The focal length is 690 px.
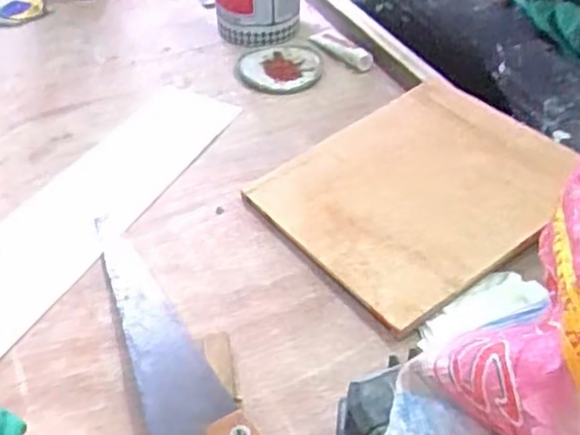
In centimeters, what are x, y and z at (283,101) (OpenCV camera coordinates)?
(-1.1, -20.0, 119.3)

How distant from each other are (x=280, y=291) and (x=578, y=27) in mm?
770

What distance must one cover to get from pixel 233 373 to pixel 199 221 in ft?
0.919

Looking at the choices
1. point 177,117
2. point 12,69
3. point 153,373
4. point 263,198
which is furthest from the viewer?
point 12,69

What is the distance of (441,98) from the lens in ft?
3.596

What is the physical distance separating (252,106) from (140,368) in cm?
56.9

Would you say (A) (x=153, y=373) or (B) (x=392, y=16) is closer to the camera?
(A) (x=153, y=373)

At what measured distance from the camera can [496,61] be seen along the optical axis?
1218 mm

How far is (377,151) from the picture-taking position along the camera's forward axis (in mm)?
1004

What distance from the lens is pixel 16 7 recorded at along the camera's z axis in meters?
1.435

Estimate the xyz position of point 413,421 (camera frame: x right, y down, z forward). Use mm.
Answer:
(93, 154, 524)

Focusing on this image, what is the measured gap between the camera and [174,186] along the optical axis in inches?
39.91

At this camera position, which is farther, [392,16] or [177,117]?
[392,16]

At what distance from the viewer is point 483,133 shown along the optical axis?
40.70 inches

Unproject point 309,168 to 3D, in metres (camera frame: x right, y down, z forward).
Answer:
(0.027, -0.070, 0.988)

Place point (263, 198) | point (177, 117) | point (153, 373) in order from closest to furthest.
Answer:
point (153, 373), point (263, 198), point (177, 117)

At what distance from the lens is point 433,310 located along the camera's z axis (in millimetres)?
809

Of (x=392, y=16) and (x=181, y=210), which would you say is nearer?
(x=181, y=210)

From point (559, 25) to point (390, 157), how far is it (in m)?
0.521

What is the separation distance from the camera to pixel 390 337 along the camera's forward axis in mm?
798

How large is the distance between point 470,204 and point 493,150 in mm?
121

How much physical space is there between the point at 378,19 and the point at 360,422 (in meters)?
0.967

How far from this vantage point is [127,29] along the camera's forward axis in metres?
1.378
